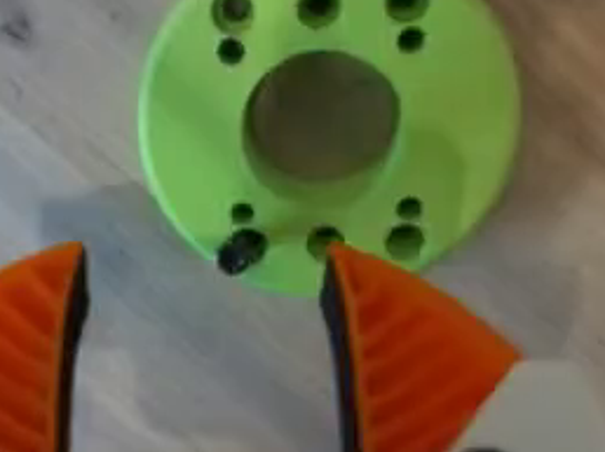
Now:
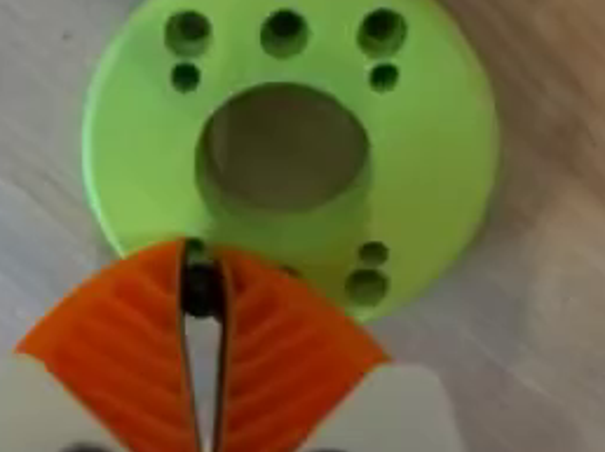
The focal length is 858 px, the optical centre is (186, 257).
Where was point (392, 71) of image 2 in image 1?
[418, 34]
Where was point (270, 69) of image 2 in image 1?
[307, 38]
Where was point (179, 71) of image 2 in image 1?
[225, 46]
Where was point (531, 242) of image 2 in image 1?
[541, 213]
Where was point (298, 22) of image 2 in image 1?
out of view
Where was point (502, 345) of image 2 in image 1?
[515, 314]
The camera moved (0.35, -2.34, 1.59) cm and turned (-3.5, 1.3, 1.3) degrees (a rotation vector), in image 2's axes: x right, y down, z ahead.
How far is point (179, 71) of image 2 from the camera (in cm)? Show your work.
Match in image 1: (225, 46)
Lens distortion: small
With the camera's turn undone = (225, 46) rotated by (3.5, -1.3, -1.3) degrees = (201, -11)
Disparity in y = -11 − 71 = -82 px
Pixels from centre = -11 − 257 = -268 px
Depth = (focal length × move down − pixels from centre × move ahead) ÷ disparity = (858 × (-2.34) − (-268) × 1.59) ÷ (-82) = (-2007.72 − (-426.12)) ÷ (-82) = -1581.6 ÷ (-82) = 19.3 cm
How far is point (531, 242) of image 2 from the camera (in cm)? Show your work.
Match in image 1: (541, 213)
Lens distortion: small
With the camera's turn undone = (541, 213) rotated by (3.5, -1.3, -1.3) degrees = (519, 153)
Disparity in y = 153 − 242 = -89 px
Pixels from centre = 153 − 257 = -104 px
Depth = (focal length × move down − pixels from centre × move ahead) ÷ disparity = (858 × (-2.34) − (-104) × 1.59) ÷ (-89) = (-2007.72 − (-165.36)) ÷ (-89) = -1842.36 ÷ (-89) = 20.7 cm
